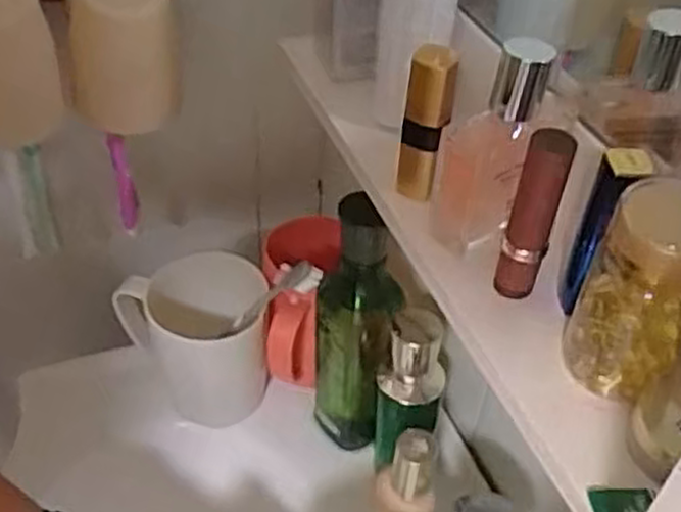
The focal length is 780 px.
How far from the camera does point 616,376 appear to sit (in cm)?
32.1

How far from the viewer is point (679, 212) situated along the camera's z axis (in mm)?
290

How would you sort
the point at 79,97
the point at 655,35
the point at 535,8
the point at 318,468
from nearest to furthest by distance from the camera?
1. the point at 655,35
2. the point at 535,8
3. the point at 79,97
4. the point at 318,468

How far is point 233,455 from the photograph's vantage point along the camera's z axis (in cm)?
61.5

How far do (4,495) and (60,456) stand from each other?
176 mm

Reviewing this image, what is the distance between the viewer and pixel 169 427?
622 mm

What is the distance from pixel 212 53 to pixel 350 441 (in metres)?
0.365

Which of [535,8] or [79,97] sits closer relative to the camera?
[535,8]

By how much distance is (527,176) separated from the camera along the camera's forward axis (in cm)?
33.4

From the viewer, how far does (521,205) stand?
34.3 cm

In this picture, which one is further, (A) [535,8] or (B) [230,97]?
(B) [230,97]

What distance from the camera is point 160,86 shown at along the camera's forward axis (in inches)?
20.71

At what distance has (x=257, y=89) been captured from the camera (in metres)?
0.728

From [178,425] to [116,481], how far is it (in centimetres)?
6.5

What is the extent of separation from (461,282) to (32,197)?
0.362 meters

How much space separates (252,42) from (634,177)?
45.1 centimetres

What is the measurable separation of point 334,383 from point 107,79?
0.879 feet

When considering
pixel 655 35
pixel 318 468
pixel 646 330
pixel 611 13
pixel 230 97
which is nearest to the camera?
pixel 646 330

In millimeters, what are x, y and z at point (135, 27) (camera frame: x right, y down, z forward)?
(-128, -143, 488)

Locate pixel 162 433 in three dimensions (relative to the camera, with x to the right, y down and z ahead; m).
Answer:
(-0.142, 0.142, 0.622)

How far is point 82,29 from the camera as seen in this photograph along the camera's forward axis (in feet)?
1.614

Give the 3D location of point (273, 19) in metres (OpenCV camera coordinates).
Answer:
(-0.057, -0.198, 0.659)

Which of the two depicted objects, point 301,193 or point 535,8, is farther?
point 301,193
